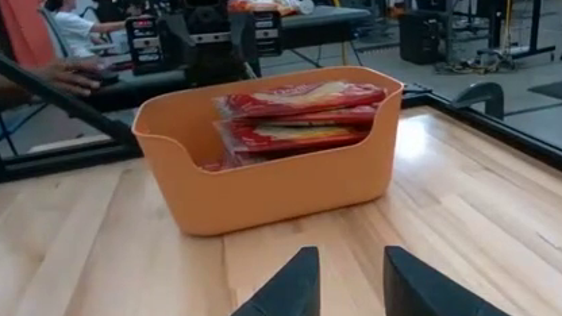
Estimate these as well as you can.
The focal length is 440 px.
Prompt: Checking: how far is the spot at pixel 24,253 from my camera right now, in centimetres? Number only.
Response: 47.7

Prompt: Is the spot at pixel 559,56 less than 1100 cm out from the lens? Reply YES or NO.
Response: YES

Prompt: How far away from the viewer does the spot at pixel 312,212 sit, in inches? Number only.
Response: 18.1

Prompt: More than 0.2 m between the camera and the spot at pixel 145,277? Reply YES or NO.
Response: YES

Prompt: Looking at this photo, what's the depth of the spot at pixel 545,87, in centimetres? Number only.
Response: 356.5

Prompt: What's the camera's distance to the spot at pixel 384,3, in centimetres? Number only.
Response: 531.7

